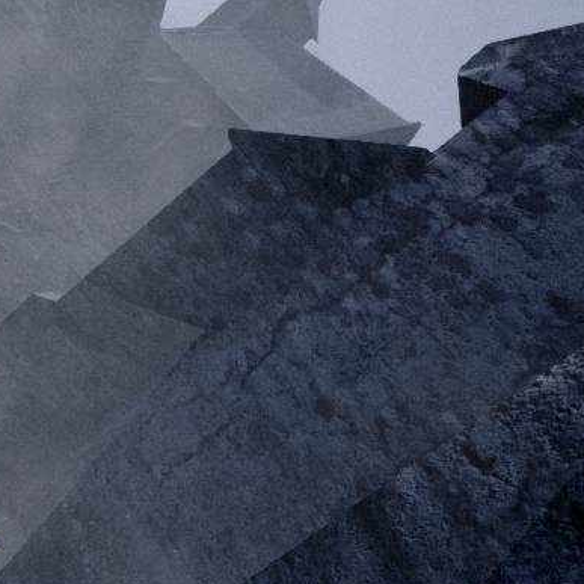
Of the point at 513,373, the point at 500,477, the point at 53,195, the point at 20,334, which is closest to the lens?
the point at 500,477

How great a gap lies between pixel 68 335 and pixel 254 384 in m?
1.97

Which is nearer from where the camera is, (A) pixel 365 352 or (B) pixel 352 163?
(A) pixel 365 352

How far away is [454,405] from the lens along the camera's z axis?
12.2ft

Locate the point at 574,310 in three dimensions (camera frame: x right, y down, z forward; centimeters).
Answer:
(197, 14, 377)

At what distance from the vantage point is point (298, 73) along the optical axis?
86.9 ft

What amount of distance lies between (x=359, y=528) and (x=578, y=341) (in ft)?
9.86

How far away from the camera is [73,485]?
176 inches

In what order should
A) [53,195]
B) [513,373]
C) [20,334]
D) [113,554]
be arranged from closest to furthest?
1. [513,373]
2. [113,554]
3. [20,334]
4. [53,195]

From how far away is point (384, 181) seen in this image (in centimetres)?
465

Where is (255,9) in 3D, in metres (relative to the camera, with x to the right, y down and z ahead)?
(-2.33, -16.67, 29.37)

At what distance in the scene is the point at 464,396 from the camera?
3.74m

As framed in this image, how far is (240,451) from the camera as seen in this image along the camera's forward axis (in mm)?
4074

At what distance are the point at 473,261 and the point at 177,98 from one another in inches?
931

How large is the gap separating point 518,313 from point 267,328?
200cm

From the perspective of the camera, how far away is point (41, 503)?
448 centimetres

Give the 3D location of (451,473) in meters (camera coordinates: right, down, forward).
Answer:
(0.39, 0.46, 1.26)

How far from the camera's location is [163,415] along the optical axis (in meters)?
4.46

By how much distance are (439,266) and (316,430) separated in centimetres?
170

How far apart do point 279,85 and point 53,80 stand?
1245 cm

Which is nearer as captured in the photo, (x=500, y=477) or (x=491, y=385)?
(x=500, y=477)

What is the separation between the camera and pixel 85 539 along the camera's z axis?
4.17 metres

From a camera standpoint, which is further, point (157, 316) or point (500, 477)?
point (157, 316)
